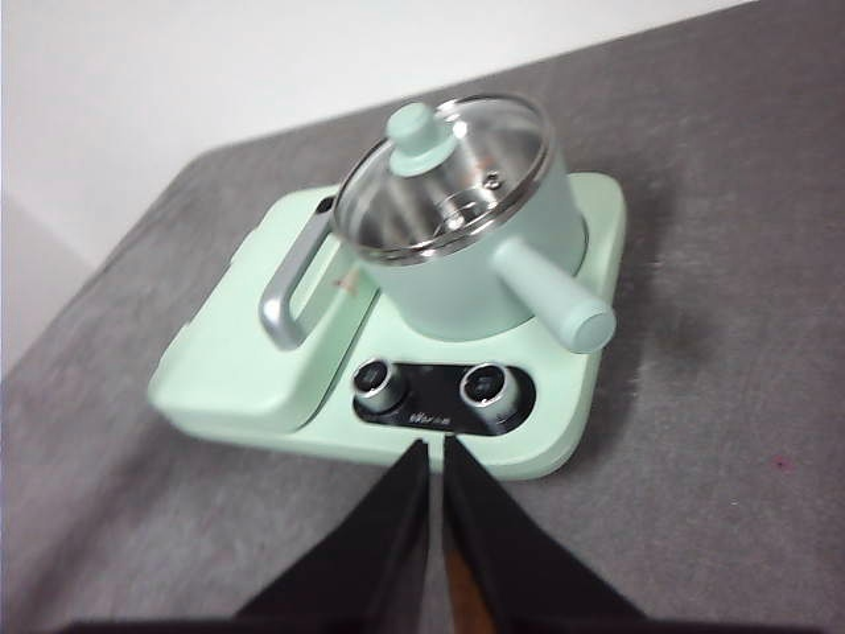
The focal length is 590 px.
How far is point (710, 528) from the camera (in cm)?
32.0
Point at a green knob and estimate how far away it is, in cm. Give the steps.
Pixel: (424, 139)
Endpoints: (400, 108), (430, 168)
Apparent span = sqrt((430 - 400)^2 + (168 - 108)^2) = 67 px
Actual span ≈ 4.2 cm
Depth = focal length * actual span / apparent span = 590 * 4.2 / 67 = 37.0 cm
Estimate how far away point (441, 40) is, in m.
0.783
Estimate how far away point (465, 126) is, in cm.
41.4
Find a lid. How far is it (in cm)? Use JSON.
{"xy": [453, 171], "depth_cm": 37.4}
